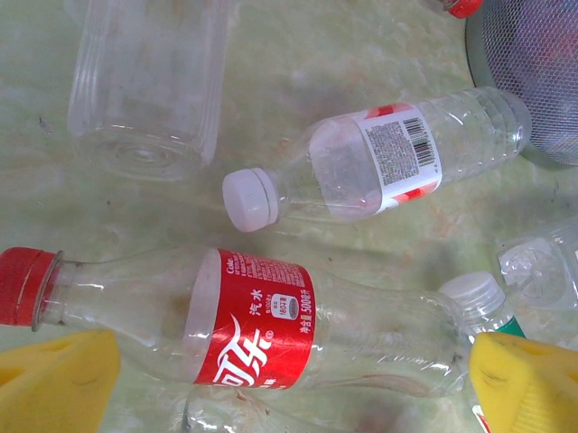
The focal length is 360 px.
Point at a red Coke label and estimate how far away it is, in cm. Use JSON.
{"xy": [262, 340], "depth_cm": 14.8}
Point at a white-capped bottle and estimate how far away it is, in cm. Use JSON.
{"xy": [364, 162], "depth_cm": 18.6}
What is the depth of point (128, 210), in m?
0.190
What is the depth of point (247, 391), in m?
0.201
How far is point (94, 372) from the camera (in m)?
0.084
